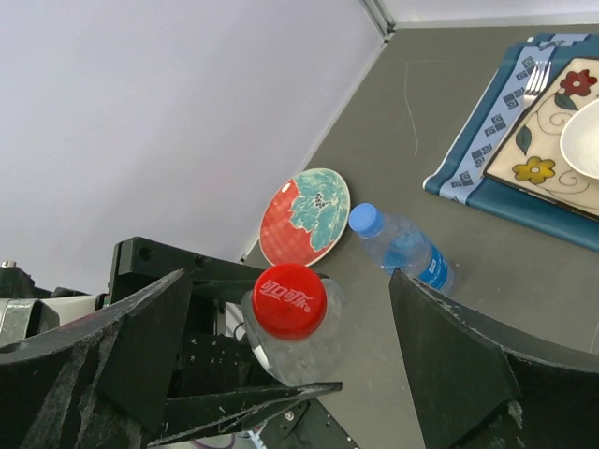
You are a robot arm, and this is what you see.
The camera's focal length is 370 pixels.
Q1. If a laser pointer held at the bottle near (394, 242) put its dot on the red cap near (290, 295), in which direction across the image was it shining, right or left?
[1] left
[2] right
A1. [1]

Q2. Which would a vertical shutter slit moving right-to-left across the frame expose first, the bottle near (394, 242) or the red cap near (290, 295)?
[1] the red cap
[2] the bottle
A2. [2]

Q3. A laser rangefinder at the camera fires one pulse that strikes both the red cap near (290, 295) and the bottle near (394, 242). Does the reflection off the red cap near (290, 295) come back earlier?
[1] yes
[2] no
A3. [1]

